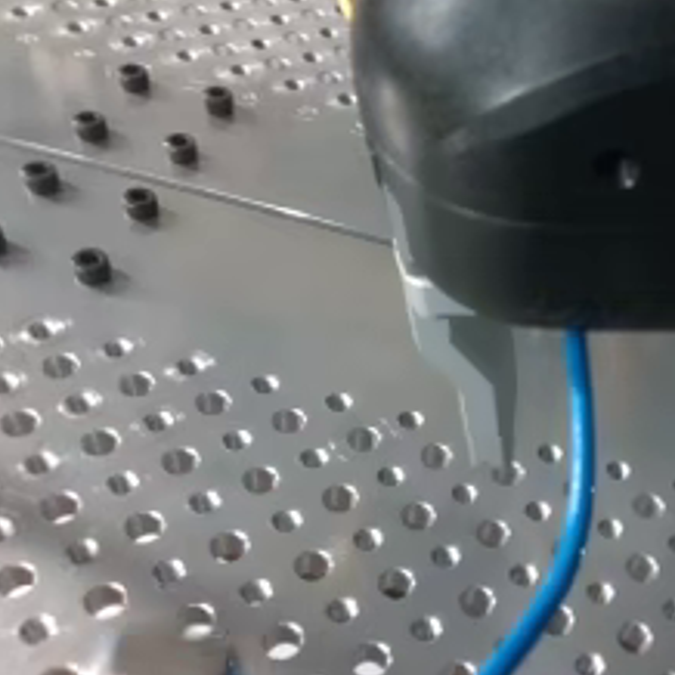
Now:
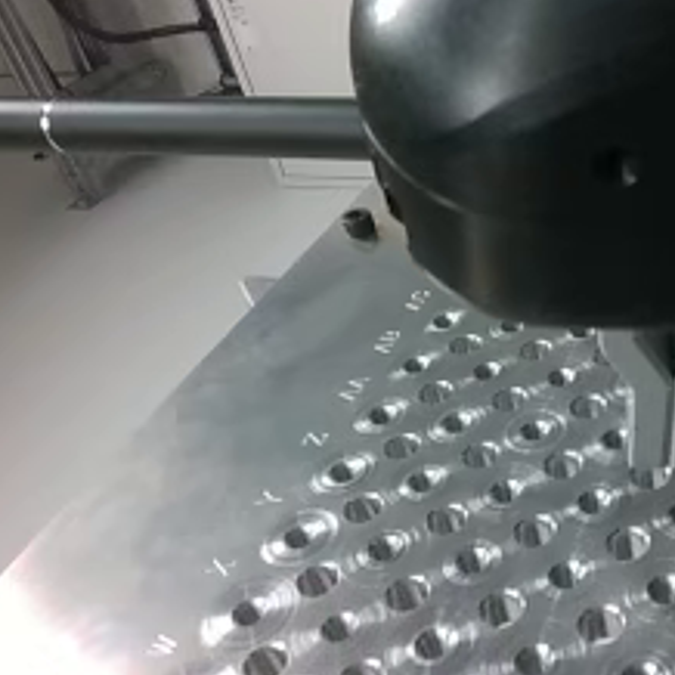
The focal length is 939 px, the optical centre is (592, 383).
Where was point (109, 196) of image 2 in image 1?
out of view
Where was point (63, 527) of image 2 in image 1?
out of view
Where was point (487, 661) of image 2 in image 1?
out of view
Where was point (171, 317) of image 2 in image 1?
out of view
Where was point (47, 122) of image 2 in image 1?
out of view
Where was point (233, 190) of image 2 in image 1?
out of view
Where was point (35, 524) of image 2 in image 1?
out of view
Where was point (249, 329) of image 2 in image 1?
out of view
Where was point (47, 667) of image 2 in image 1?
out of view
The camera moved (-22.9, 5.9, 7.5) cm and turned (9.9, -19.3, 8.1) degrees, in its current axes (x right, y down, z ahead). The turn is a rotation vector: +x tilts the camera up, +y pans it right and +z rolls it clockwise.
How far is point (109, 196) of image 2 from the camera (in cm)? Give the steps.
In image 1: out of view, so can't triangulate
Depth ≈ 202.7 cm
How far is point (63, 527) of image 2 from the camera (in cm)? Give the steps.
In image 1: out of view, so can't triangulate
Depth ≈ 21.5 cm
